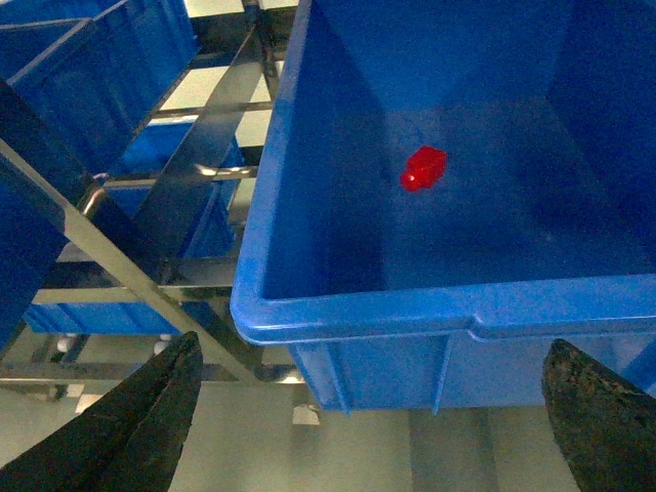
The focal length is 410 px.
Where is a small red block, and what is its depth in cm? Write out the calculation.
Pixel: (422, 168)
Edge pixels: (404, 189), (442, 150)
Size in the image = √((442 − 404)² + (189 − 150)²) = 54 px
Actual size ≈ 6.7 cm
Distance from the camera = focal length × actual size ÷ size in the image = 410 × 6.7 ÷ 54 = 50.9 cm
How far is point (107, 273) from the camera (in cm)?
47.7
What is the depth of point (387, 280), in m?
0.429
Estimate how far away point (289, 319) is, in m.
0.202
